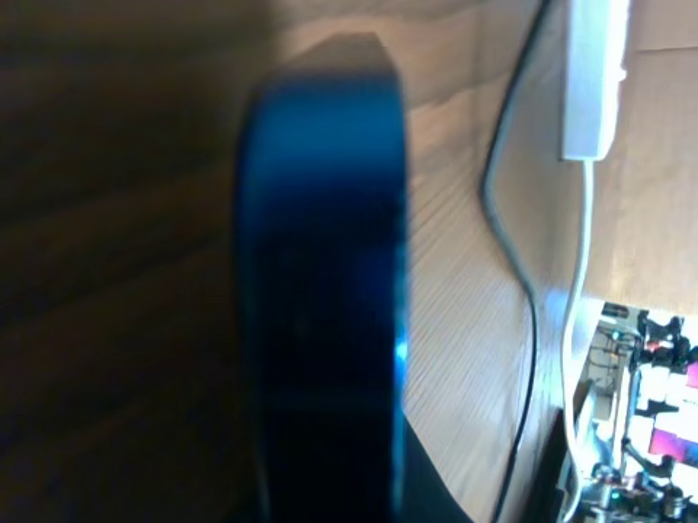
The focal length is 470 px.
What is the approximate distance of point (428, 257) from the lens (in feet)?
0.559

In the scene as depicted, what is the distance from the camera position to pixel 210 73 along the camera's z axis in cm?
8.2

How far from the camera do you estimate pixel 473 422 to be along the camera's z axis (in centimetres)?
25.4

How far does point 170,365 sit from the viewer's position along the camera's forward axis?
0.279ft

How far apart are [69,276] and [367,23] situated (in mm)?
90

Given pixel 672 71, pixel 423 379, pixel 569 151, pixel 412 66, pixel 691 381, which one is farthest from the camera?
pixel 691 381

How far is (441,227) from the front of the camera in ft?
0.578

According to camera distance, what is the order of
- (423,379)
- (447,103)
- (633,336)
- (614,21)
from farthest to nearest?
1. (633,336)
2. (614,21)
3. (423,379)
4. (447,103)

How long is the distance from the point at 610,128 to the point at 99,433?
0.348 meters

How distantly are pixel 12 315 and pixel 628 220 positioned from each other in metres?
0.862

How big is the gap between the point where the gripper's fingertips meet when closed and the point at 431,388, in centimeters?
10.6

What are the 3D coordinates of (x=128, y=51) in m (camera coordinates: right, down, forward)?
(-0.032, -0.031, 0.070)

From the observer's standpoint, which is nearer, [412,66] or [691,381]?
[412,66]

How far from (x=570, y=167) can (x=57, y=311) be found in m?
0.374

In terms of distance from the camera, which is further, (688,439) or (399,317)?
(688,439)

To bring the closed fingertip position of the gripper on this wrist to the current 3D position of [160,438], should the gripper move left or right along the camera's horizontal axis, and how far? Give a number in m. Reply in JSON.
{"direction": "left", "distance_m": 0.035}

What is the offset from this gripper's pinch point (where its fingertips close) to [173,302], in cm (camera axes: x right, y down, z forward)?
(-3.2, -2.6, -1.2)

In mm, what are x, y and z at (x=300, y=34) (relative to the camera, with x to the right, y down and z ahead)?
(-10, -47, 98)

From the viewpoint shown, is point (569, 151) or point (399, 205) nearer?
point (399, 205)

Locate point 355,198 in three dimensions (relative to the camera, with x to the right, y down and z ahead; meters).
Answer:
(0.001, -0.008, 0.057)

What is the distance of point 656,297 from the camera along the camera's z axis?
0.793 m

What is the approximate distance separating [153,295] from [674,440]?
3.419m

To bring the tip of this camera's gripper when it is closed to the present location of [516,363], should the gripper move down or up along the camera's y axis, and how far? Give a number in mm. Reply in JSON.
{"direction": "down", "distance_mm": 36}

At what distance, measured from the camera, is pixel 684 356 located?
2062 mm

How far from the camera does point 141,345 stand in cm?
8.0

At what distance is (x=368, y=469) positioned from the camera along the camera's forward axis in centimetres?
6.4

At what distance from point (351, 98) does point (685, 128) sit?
774 millimetres
